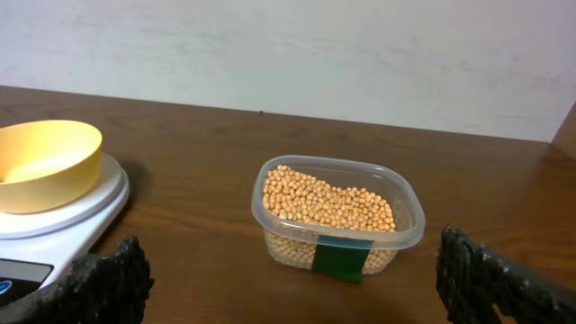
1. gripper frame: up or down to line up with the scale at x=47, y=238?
down
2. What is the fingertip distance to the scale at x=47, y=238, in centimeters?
27.9 centimetres
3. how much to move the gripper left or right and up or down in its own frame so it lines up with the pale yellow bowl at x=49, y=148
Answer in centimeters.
26.5 centimetres left; 5.0 centimetres down
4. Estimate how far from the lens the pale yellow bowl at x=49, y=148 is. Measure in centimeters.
32.3 centimetres
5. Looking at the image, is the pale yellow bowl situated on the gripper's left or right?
left
